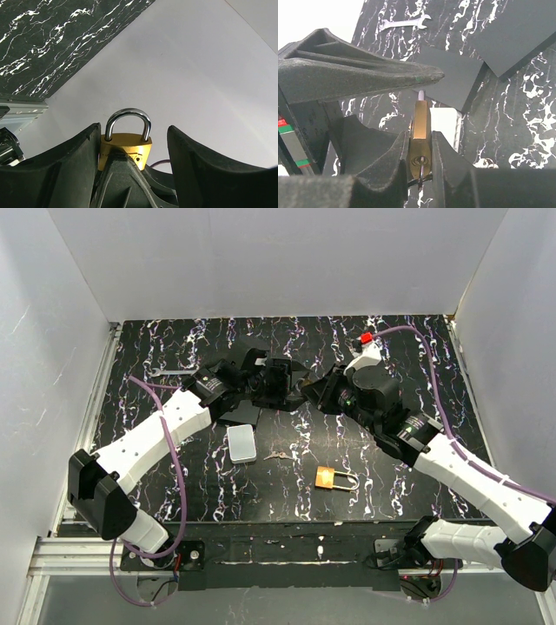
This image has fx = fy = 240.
<question>If I drew a straight line from the spot at (439, 53) to the brass padlock at (420, 131), how long would it be?</question>
<answer>approximately 38.5 cm</answer>
<question>Is the brass padlock at (420, 131) further away from the camera than the spot at (511, 18)?</question>
<answer>no</answer>
<question>Is the camera more than 100 cm away from the spot at (437, 53)?</question>
<answer>no</answer>
<question>Need to know the nearer one: the spot at (439, 53) or the spot at (484, 159).</question>
<answer>the spot at (484, 159)</answer>
